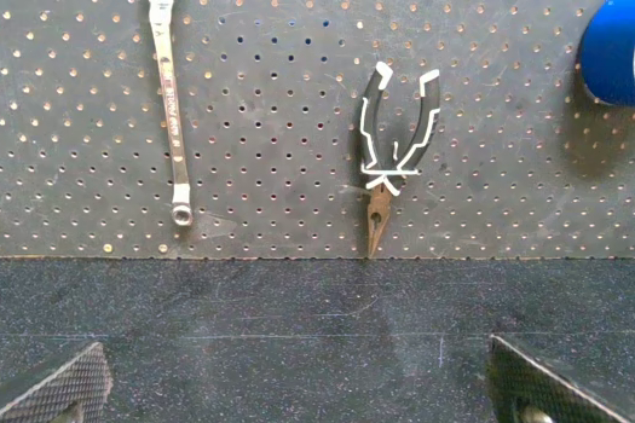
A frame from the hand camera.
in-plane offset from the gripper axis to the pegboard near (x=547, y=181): 21.9 cm to the right; 5.5 cm down
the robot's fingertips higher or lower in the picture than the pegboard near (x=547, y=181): Lower
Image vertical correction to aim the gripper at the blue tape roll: Up
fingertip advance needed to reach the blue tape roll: 25.7 cm
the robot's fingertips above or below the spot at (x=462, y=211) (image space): Below
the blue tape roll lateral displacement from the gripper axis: 22.3 cm to the right
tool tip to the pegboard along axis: 27.7 cm
